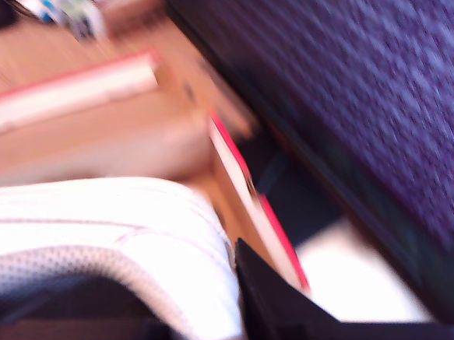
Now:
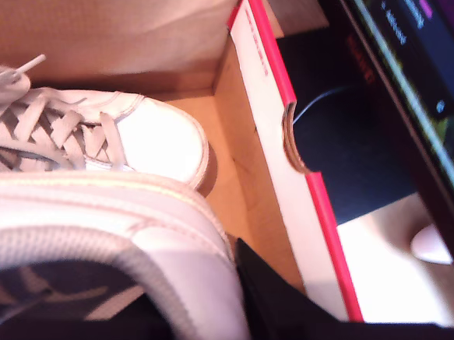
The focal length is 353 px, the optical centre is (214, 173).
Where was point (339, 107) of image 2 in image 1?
[294, 164]
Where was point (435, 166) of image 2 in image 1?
[326, 181]
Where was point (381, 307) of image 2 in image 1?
[357, 289]
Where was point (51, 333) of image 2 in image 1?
on the gripper
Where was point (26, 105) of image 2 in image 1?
hidden
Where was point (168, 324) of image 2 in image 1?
on the gripper
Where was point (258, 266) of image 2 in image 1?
on the gripper
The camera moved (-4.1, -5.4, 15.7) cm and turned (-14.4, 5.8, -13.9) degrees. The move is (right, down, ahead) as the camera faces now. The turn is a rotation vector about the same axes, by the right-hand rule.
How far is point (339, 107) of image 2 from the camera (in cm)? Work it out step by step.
Same point in image 1: (294, 164)
Lens distortion: small
Corrected for the turn = (294, 164) rotated by (14.4, -5.8, 13.9) degrees = (270, 90)
Disparity in x = 270 - 339 = -69 px
Pixels from centre = 270 - 214 = 56 px
Depth = (focal length * move right - pixels from centre * move ahead) / disparity = (353 * (-4.1) - 56 * 15.7) / (-69) = (-1447.3 - 879.2) / (-69) = -2326.5 / (-69) = 33.7 cm
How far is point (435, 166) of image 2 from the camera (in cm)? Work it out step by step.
Same point in image 1: (326, 181)
Lens distortion: small
Corrected for the turn = (326, 181) rotated by (14.4, -5.8, 13.9) degrees = (295, 115)
Disparity in x = 295 - 435 = -140 px
Pixels from centre = 295 - 214 = 81 px
Depth = (focal length * move right - pixels from centre * move ahead) / disparity = (353 * (-4.1) - 81 * 15.7) / (-140) = (-1447.3 - 1271.7) / (-140) = -2719 / (-140) = 19.4 cm
